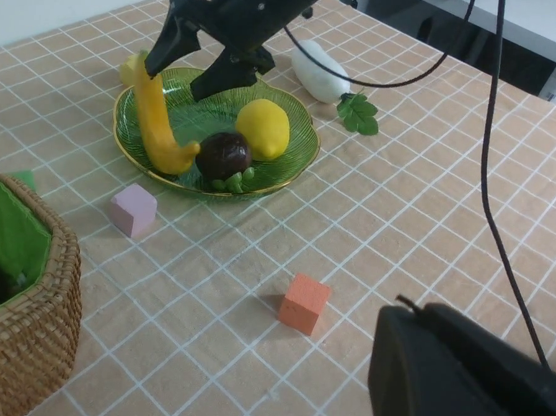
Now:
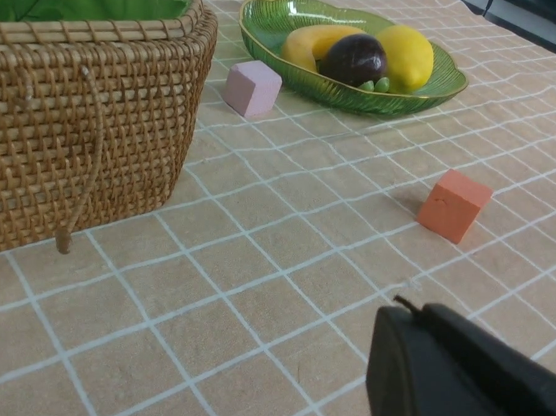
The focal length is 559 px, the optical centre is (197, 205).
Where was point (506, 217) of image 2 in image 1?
[352, 288]
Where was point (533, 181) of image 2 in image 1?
[378, 235]
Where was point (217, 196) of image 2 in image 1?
[113, 349]
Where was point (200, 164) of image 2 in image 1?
[96, 315]
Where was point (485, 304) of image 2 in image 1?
[328, 398]
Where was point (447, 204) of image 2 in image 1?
[295, 310]
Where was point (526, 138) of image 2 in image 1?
[377, 180]
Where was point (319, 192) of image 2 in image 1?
[198, 313]
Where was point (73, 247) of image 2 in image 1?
out of view
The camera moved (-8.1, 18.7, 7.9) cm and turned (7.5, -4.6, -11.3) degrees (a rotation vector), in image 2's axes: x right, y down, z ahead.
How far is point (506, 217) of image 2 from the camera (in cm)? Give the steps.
Match in image 1: (352, 288)
Lens distortion: small
Corrected for the turn = (352, 288) rotated by (-7.5, 4.6, 11.3) degrees = (379, 403)
Disparity in y = 403 - 217 = 186 px
Pixels from centre = 403 - 205 = 198 px
Depth = (focal length × move down - pixels from centre × move ahead) / disparity = (559 × 18.7 - 198 × 7.9) / 186 = (10453.3 - 1564.2) / 186 = 8889.1 / 186 = 47.8 cm
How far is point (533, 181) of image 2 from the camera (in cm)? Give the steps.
Match in image 1: (378, 235)
Lens distortion: small
Corrected for the turn = (378, 235) rotated by (-7.5, 4.6, 11.3) degrees = (416, 352)
Disparity in y = 352 - 181 = 171 px
Pixels from centre = 352 - 205 = 147 px
Depth = (focal length × move down - pixels from centre × move ahead) / disparity = (559 × 18.7 - 147 × 7.9) / 171 = (10453.3 - 1161.3) / 171 = 9292 / 171 = 54.3 cm
